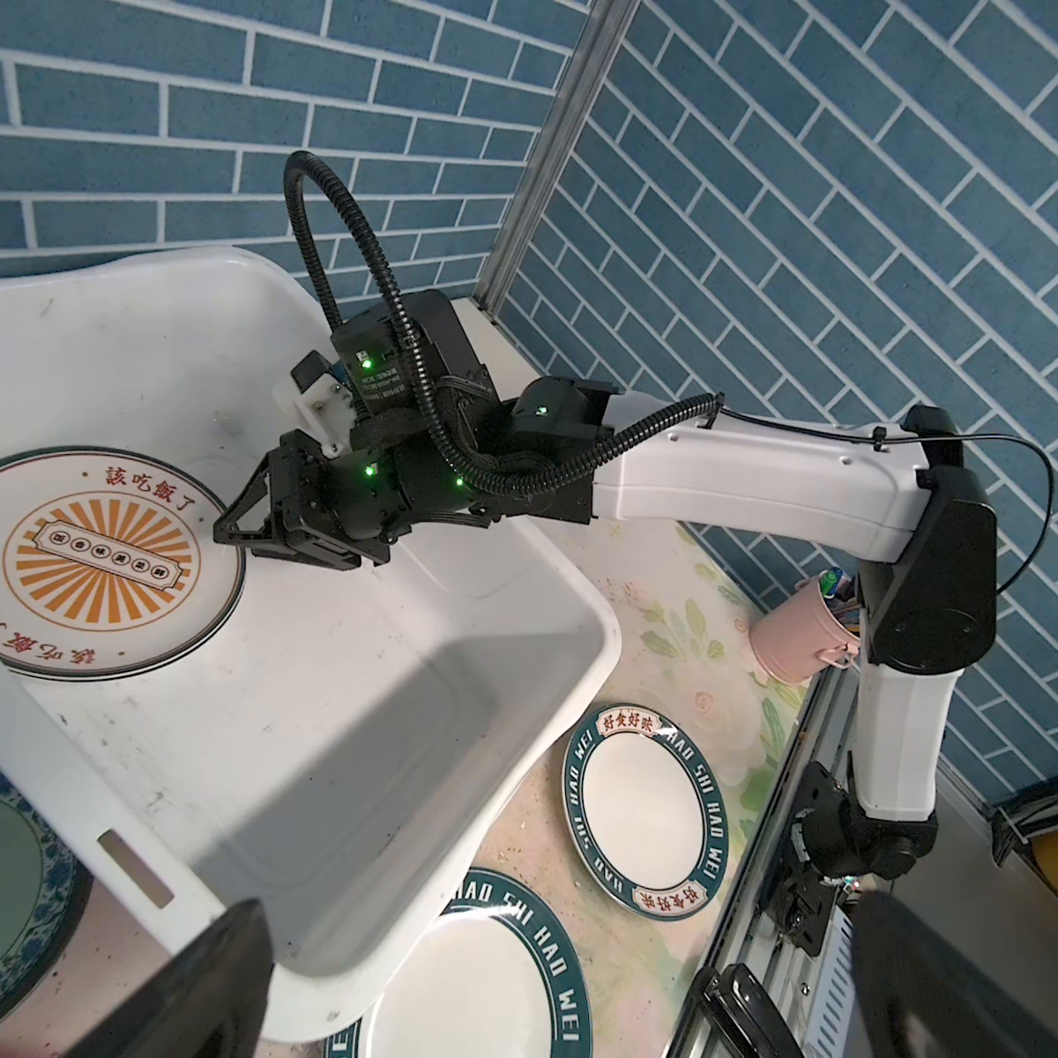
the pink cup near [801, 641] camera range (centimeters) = 72
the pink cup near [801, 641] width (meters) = 0.11
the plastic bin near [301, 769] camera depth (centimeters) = 42
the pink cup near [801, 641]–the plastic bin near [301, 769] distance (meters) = 0.56
